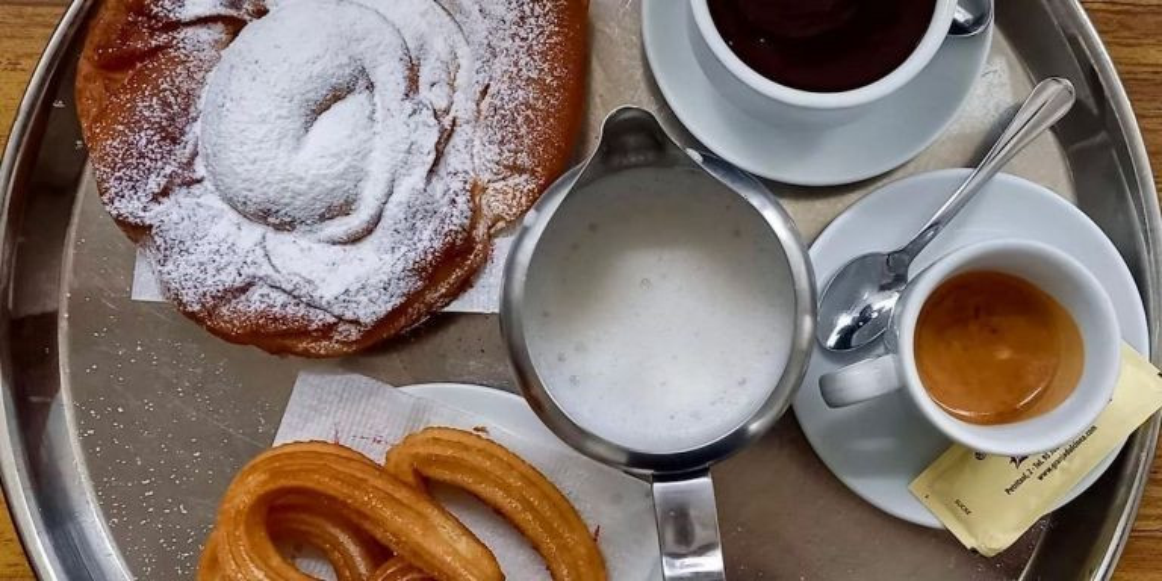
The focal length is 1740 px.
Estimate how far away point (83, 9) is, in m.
0.68
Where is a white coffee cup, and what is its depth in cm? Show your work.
Position in the image: (1034, 273)
Endpoints: (819, 382), (1118, 330)
Span in the image = √((1118 - 819)² + (382 - 330)²) = 303 px
Physical span ≈ 10.5 cm
Distance from the camera = focal length · physical span / span in the image = 1740 · 10.5 / 303 = 60.3 cm
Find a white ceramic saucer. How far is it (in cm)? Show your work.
Position in the image: (891, 418)
Endpoints: (834, 472), (1034, 185)
Span in the image = √((1034 - 834)² + (472 - 185)²) = 350 px
Physical span ≈ 13.0 cm
Distance from the camera = focal length · physical span / span in the image = 1740 · 13.0 / 350 = 64.6 cm
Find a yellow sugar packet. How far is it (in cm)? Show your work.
Position in the image: (1031, 480)
Endpoints: (943, 522), (1161, 389)
Span in the image = √((1161 - 943)² + (522 - 389)²) = 255 px
Physical span ≈ 9.5 cm
Distance from the camera = focal length · physical span / span in the image = 1740 · 9.5 / 255 = 64.8 cm
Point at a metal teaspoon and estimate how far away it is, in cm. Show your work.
Position in the image: (888, 271)
Endpoints: (822, 341), (1067, 80)
Span in the image = √((1067 - 822)² + (341 - 80)²) = 358 px
Physical span ≈ 13.2 cm
Distance from the camera = focal length · physical span / span in the image = 1740 · 13.2 / 358 = 64.2 cm
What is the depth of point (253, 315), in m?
0.66
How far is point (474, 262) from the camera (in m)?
0.66
